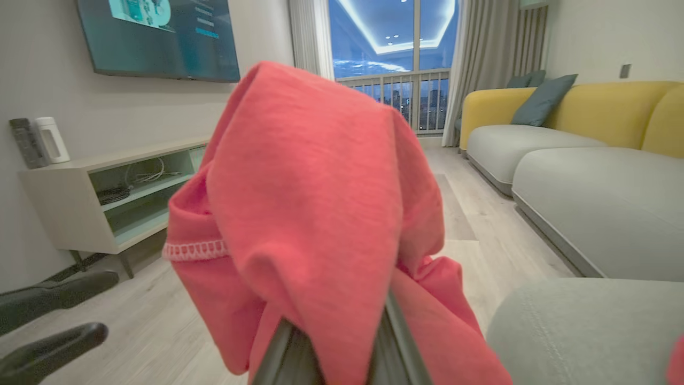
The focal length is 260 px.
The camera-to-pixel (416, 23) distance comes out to 3.70 m.
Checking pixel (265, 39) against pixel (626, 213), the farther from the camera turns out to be pixel (265, 39).
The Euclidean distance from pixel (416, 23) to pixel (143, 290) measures 4.24 m.
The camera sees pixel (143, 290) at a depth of 1.13 m.
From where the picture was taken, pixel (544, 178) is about 1.21 m away.
